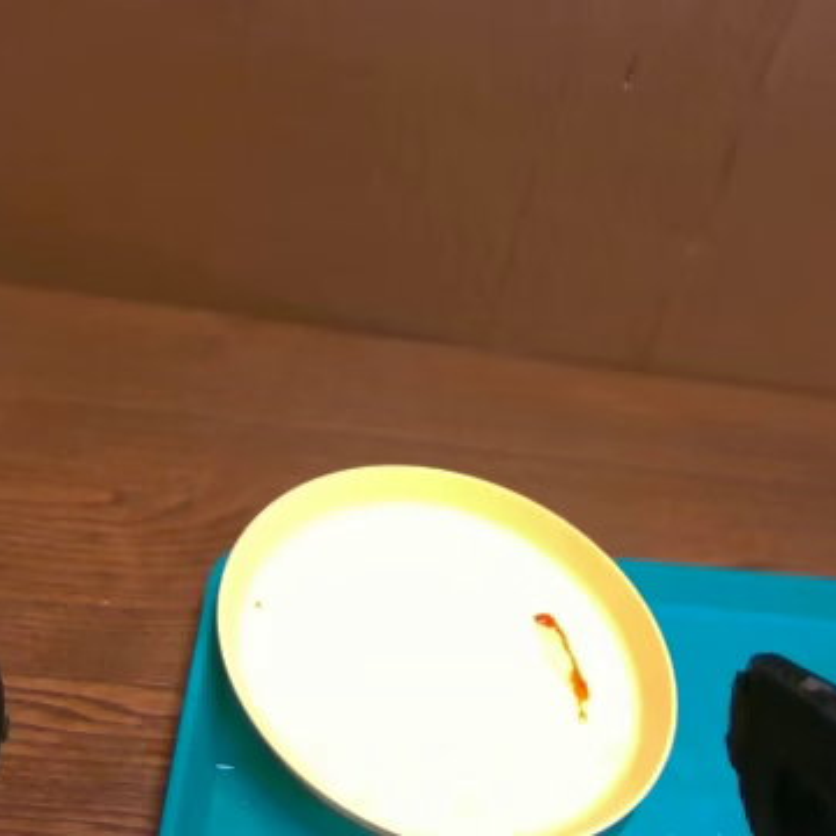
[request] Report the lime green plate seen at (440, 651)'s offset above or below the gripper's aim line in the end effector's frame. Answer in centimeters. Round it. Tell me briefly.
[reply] It's 16 centimeters down.
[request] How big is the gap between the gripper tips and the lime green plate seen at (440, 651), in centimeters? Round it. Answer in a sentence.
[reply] Right now, the lime green plate seen at (440, 651) is 24 centimeters from the gripper tips.
